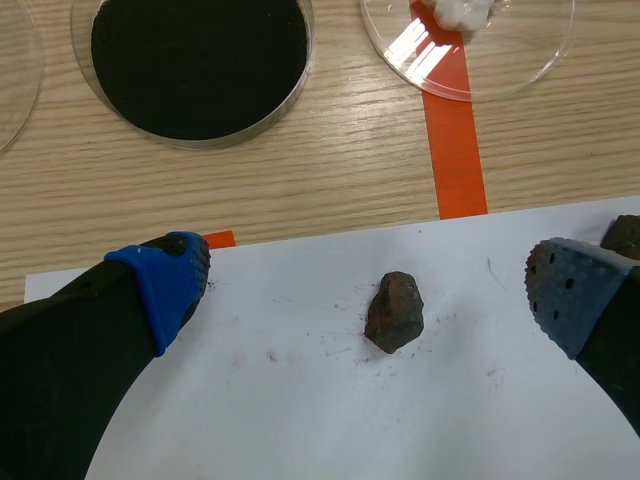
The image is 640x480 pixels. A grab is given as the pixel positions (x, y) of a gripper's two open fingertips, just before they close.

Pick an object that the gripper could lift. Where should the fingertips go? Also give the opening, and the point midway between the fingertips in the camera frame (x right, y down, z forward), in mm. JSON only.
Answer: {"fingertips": [[345, 297], [442, 323]], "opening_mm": 38, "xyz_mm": [27, 24, 148]}

